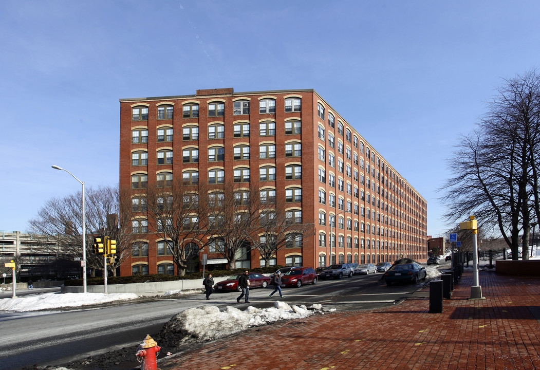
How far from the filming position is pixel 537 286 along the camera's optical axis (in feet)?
61.0

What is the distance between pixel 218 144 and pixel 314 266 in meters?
20.0

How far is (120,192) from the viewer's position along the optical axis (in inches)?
1630

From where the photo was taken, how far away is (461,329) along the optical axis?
378 inches

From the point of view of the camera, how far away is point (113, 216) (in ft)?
135

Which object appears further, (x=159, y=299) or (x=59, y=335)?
(x=159, y=299)

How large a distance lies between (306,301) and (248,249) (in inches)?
1344

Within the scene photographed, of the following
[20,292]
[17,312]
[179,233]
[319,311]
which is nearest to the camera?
[319,311]

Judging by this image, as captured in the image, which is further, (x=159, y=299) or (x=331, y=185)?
(x=331, y=185)

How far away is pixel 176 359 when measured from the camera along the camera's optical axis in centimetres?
855

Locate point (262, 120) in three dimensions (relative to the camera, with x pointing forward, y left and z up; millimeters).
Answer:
(54156, 938, 8412)

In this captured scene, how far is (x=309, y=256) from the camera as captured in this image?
5156cm

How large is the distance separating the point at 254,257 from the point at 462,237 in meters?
25.4

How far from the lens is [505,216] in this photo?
28453 mm

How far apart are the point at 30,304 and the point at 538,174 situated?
30242 mm

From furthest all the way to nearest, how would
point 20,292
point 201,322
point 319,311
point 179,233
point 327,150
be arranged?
point 327,150 > point 20,292 > point 179,233 > point 319,311 > point 201,322

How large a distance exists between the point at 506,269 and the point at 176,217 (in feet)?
86.3

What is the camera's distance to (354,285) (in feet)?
91.8

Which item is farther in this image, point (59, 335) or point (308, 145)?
point (308, 145)

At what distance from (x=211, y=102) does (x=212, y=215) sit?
2097cm

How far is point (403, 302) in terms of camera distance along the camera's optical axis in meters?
15.7

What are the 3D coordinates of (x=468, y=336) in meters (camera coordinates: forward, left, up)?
(8.80, -4.21, -3.22)

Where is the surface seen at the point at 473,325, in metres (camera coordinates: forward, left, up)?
(9.96, -4.89, -3.37)
